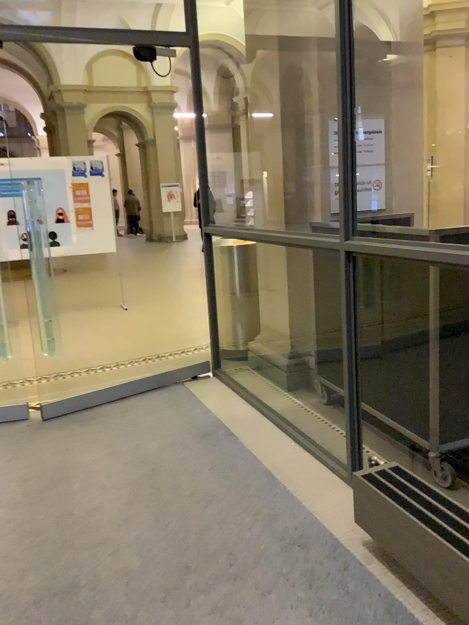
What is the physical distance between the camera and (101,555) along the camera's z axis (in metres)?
2.33

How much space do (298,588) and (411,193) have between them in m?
3.07

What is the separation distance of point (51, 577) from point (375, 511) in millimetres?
1225

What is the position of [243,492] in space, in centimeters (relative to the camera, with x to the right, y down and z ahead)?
(4, 84, 275)

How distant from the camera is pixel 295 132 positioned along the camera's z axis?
12.4 ft

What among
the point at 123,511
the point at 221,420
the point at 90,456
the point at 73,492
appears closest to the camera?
the point at 123,511

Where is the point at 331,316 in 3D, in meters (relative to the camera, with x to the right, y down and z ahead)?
(0.61, 0.03, 3.66)

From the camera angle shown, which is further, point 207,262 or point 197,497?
point 207,262

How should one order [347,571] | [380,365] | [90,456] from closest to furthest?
[347,571] → [380,365] → [90,456]

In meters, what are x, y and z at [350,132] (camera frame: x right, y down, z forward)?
(0.47, -0.73, 2.34)

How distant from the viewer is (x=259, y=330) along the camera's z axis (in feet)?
15.0

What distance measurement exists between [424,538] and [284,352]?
2.36 metres

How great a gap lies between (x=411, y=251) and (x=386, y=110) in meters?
2.23

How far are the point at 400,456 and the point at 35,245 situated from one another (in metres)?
2.48

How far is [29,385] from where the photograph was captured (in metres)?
4.45

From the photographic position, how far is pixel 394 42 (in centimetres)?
389

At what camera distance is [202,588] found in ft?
6.87

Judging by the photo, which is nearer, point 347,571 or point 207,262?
point 347,571

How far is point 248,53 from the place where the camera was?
416 cm

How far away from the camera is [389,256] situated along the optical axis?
2.19 m

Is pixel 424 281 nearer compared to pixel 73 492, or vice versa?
pixel 424 281

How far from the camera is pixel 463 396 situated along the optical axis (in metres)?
2.73

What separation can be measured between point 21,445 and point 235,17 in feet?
11.0
